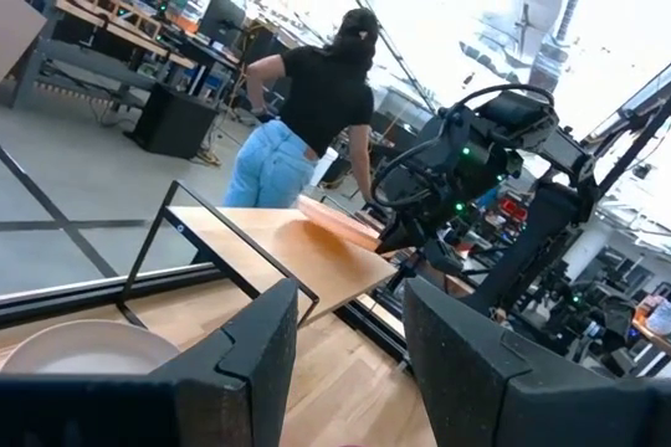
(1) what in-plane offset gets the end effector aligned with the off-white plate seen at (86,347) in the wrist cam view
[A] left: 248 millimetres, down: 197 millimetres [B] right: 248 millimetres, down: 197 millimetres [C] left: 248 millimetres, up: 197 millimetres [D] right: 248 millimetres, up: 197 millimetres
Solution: [A]
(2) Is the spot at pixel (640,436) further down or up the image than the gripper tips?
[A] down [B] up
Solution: [A]
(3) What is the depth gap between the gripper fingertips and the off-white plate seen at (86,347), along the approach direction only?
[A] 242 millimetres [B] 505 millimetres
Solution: [A]
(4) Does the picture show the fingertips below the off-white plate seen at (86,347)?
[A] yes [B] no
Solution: [B]
